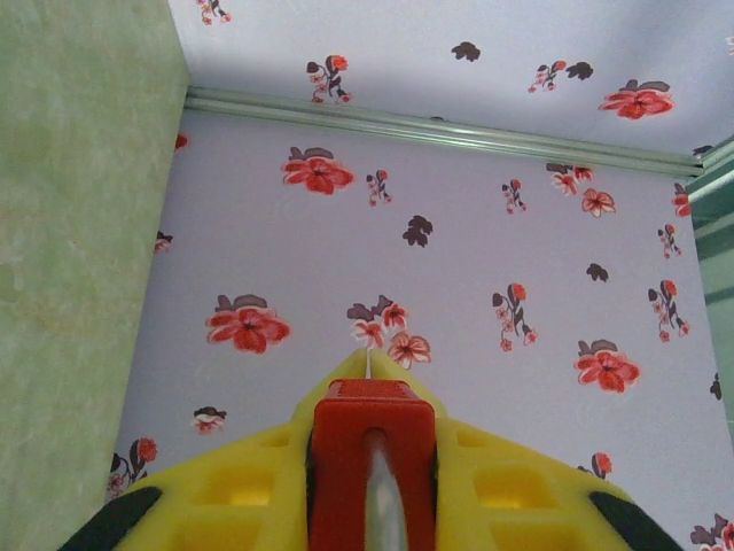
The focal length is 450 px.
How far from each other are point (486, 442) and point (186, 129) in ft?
2.525

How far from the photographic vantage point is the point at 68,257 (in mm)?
388

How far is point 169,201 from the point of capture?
0.693 meters

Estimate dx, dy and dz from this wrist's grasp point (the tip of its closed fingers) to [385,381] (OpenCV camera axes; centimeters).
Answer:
(0.3, -0.5, 1.2)

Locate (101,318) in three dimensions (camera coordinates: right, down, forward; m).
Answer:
(-0.277, 0.045, 0.467)

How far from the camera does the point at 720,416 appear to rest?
751 mm

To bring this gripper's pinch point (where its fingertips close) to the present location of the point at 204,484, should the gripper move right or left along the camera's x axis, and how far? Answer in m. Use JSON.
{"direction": "left", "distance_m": 0.026}

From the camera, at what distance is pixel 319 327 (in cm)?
68.1

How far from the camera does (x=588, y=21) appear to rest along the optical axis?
58.8cm

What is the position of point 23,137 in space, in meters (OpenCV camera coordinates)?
(-0.242, -0.097, 0.314)

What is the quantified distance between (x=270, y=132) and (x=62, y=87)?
1.359ft

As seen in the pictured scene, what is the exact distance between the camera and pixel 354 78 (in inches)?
27.46

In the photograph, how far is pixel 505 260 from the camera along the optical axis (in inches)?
30.12

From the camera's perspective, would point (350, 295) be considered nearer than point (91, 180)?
No

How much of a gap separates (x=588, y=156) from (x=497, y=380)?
449 millimetres

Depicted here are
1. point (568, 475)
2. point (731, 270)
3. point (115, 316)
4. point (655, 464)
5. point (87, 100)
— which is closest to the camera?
point (568, 475)

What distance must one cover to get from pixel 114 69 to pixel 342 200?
377 millimetres

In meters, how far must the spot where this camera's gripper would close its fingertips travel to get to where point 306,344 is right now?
0.587

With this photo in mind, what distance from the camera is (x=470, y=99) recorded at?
73.3cm

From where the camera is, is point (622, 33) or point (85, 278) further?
point (622, 33)

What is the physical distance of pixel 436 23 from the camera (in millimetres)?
599

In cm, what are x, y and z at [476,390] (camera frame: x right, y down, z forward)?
(16.9, 17.9, 69.5)

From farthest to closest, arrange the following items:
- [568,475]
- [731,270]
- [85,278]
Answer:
1. [731,270]
2. [85,278]
3. [568,475]

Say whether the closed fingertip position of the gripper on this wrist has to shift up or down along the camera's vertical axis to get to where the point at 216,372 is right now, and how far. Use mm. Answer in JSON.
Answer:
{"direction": "down", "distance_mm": 108}

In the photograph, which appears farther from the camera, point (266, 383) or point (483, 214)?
point (483, 214)

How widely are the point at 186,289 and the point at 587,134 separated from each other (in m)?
0.729

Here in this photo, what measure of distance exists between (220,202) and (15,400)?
42.9cm
